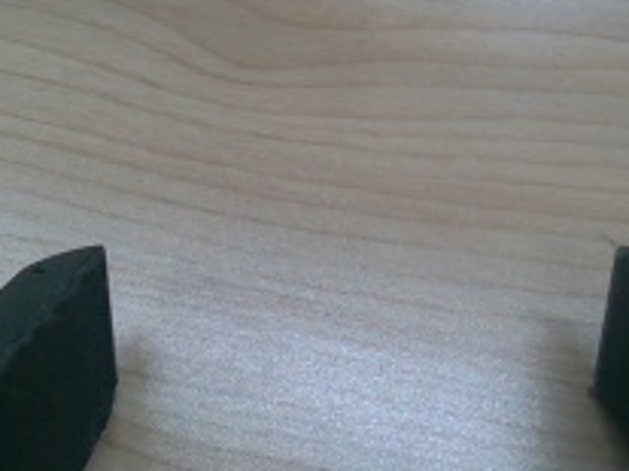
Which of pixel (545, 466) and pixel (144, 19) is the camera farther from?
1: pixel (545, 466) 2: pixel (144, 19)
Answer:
2
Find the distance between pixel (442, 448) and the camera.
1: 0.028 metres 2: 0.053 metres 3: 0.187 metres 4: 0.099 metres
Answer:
4
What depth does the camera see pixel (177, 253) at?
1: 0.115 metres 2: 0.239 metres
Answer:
1
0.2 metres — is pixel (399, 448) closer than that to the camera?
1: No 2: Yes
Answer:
2
